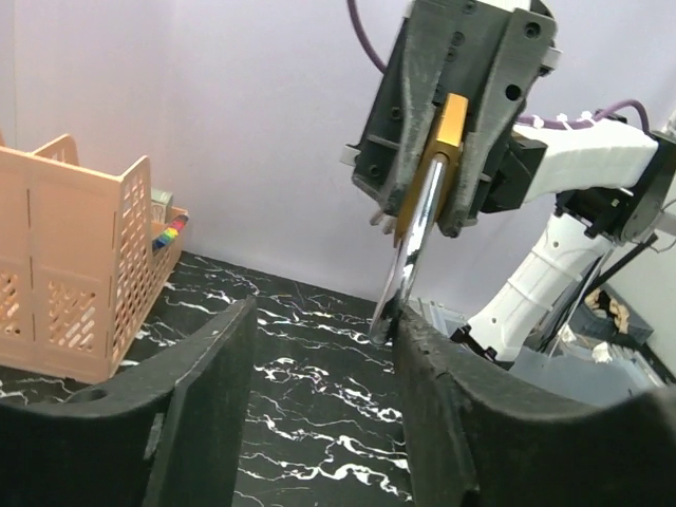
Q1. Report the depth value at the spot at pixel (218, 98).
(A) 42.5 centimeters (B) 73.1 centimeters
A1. B

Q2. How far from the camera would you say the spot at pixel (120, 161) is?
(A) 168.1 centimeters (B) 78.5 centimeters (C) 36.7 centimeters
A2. B

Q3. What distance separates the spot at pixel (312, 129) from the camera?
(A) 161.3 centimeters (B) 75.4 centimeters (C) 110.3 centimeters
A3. B

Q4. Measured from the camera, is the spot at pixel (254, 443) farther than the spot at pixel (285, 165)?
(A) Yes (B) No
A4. B

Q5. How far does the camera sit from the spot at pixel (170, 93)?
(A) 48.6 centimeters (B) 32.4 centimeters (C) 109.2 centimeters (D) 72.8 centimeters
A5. D

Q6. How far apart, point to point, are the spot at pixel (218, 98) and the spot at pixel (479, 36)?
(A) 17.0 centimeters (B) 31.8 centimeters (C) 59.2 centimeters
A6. C

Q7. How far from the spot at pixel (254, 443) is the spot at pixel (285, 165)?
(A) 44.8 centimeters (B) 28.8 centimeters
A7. A

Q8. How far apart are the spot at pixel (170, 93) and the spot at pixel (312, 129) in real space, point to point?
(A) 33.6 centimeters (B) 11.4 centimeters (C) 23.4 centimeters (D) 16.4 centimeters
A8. C

